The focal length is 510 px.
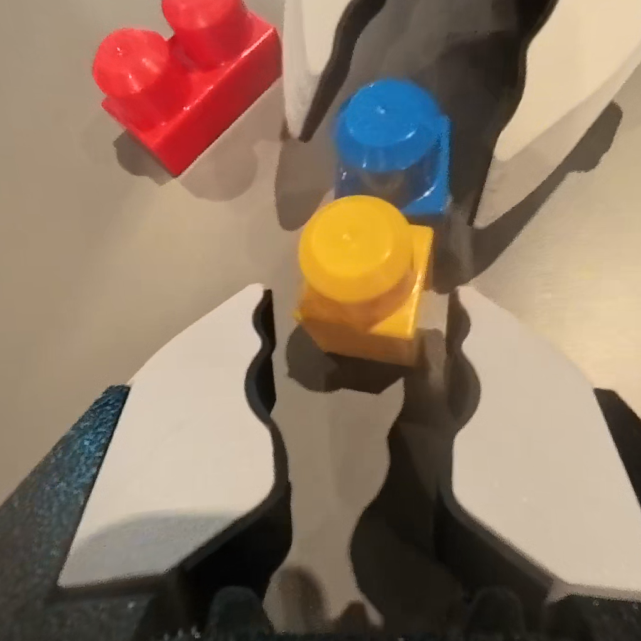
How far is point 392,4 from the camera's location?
20.3 cm

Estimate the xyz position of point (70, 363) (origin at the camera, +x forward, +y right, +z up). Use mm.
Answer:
(187, -87, -16)

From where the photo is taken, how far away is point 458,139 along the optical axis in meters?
0.18

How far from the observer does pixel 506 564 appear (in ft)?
0.21

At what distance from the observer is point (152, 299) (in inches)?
7.40

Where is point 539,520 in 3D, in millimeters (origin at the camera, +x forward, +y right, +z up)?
(67, 30, -28)

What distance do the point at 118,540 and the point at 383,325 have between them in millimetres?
77

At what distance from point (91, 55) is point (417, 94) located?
0.17m

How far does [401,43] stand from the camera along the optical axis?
0.20 m

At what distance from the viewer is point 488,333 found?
10.4 centimetres

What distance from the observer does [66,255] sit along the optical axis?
0.660ft

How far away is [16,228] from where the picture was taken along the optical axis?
210mm

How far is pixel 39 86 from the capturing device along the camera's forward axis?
0.750ft

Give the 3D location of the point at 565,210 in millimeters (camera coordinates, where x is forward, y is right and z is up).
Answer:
(164, 84, 37)
